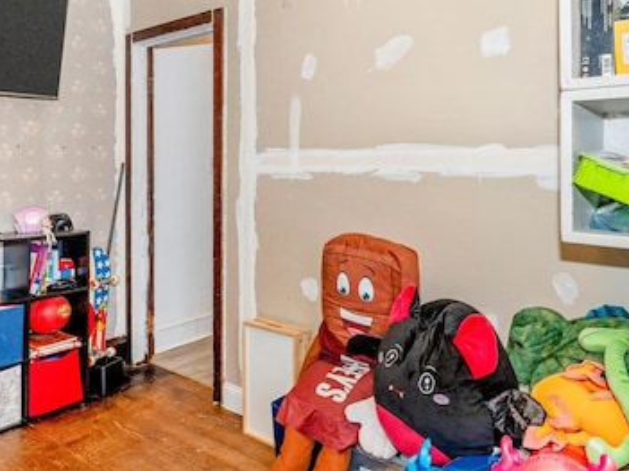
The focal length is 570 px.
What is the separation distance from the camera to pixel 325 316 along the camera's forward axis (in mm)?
2371

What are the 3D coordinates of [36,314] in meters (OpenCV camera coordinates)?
(-1.48, 0.41, 3.09)

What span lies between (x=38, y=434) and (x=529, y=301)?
7.96ft

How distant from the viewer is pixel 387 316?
218cm

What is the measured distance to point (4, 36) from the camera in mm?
2964

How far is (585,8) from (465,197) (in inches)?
32.1

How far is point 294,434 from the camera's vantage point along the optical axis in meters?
2.11

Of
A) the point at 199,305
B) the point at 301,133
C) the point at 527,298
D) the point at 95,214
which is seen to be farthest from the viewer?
the point at 199,305

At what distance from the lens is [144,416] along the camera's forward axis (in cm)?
308

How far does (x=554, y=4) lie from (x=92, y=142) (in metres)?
2.78

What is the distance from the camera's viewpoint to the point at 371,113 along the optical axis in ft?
7.94

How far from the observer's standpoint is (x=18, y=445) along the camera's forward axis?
9.15 feet

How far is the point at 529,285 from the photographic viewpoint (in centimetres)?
202

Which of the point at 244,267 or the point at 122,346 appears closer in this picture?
the point at 244,267

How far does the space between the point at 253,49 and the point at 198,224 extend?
1685 millimetres

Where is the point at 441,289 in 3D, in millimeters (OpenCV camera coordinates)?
(511, 210, 2264)

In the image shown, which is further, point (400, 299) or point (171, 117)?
point (171, 117)

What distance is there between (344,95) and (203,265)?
7.25 feet

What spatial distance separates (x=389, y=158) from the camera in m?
2.38

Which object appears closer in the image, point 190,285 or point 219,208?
point 219,208

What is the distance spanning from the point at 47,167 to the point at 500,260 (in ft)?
8.63

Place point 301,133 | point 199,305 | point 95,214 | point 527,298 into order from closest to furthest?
point 527,298
point 301,133
point 95,214
point 199,305

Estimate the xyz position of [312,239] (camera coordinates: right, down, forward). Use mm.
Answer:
(-6, 11, 2720)
